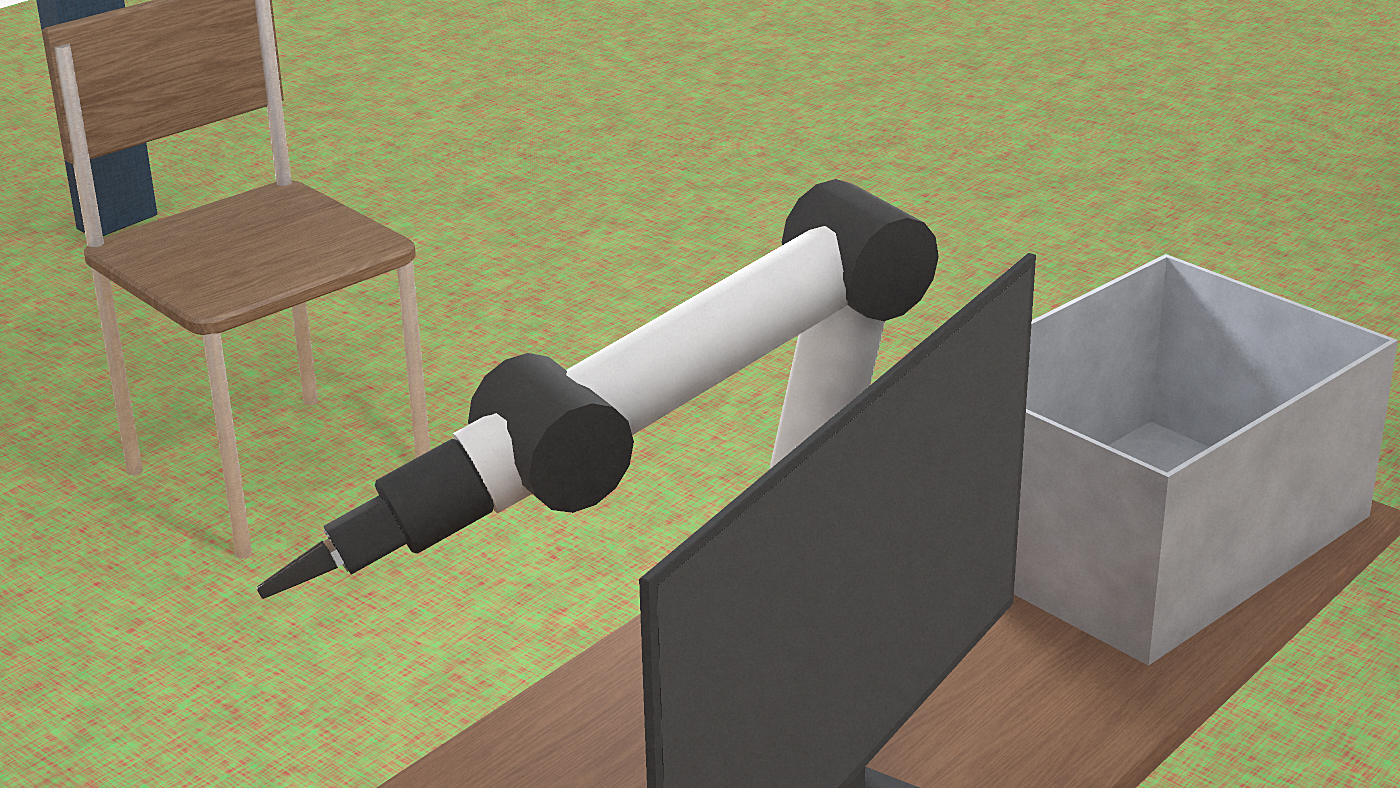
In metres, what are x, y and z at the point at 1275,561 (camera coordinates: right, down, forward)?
(0.605, 0.176, 2.216)

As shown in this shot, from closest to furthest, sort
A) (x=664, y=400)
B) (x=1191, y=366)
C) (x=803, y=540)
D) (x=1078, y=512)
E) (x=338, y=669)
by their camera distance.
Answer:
1. (x=803, y=540)
2. (x=664, y=400)
3. (x=1078, y=512)
4. (x=1191, y=366)
5. (x=338, y=669)

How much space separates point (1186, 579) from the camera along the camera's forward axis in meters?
2.09

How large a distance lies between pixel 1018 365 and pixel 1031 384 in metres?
0.45

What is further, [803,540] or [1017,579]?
[1017,579]

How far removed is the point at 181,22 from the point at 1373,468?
2204mm

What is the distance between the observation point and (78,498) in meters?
3.79

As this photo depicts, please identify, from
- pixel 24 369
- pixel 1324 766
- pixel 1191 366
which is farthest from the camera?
pixel 24 369

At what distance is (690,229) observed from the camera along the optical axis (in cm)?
476.0

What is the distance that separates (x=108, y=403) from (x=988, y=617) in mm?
2559

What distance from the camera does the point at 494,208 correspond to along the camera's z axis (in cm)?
488.2

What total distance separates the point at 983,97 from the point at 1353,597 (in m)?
2.30

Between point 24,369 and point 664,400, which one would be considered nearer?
point 664,400

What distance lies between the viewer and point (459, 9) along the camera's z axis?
613.3 cm

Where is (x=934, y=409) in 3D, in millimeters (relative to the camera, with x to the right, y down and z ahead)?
(194, 13, 1745)

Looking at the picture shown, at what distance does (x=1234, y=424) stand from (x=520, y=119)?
10.542 feet

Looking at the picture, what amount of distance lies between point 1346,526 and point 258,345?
101.37 inches

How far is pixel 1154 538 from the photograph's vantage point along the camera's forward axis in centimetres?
203.7

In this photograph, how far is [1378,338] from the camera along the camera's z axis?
2241 mm

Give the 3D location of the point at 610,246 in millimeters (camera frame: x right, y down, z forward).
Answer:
(-199, -328, 4688)

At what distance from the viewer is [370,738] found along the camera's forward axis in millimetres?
3172

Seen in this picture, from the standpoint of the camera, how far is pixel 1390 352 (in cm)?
222.8
